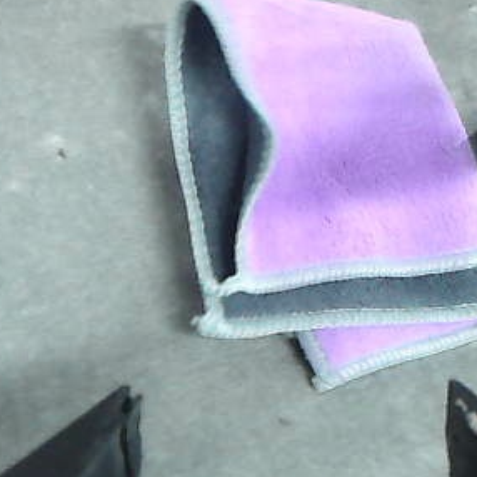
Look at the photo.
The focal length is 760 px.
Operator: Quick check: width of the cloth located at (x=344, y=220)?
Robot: 114 mm.
